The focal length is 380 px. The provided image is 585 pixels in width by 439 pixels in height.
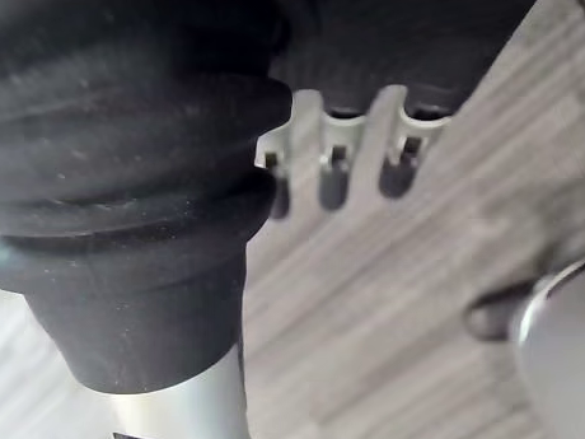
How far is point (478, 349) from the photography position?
18.60 inches

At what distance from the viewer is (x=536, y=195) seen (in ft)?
1.55

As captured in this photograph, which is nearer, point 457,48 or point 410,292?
point 457,48

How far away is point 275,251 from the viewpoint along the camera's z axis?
22.25 inches

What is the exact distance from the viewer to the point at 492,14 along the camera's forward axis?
84 millimetres

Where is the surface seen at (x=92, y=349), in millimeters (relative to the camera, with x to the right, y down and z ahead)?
(-36, 24, 68)

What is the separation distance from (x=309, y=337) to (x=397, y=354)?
0.406 feet

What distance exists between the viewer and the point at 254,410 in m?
0.55

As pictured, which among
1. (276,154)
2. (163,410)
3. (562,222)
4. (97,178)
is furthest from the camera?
(562,222)

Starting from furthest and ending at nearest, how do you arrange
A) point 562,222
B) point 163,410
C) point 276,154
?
1. point 562,222
2. point 276,154
3. point 163,410

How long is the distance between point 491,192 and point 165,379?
0.51 metres

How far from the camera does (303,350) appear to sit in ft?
1.76

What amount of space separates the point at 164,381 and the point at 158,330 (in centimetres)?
1.3

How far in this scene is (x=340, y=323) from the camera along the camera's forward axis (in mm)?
527

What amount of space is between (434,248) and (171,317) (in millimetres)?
484

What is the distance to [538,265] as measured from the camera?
0.46 meters

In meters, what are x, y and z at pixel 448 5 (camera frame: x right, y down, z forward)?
(0.032, -0.044, 0.081)

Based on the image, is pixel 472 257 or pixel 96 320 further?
pixel 472 257

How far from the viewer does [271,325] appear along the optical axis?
0.55 metres

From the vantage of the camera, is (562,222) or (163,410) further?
(562,222)

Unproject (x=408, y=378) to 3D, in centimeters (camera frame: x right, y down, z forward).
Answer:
(15.8, 21.5, 49.4)

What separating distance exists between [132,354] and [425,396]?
51.0 centimetres
